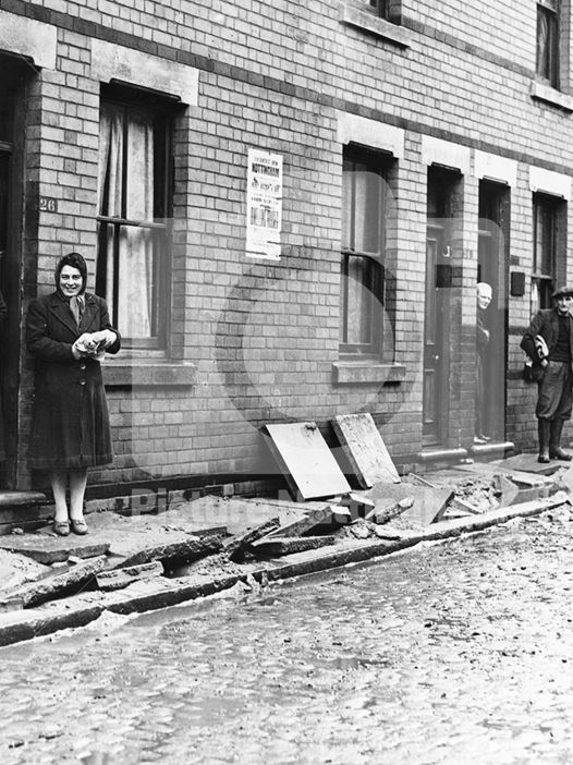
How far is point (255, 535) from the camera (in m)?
9.031
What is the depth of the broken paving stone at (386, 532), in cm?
1033.2
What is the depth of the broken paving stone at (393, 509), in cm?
1089.8
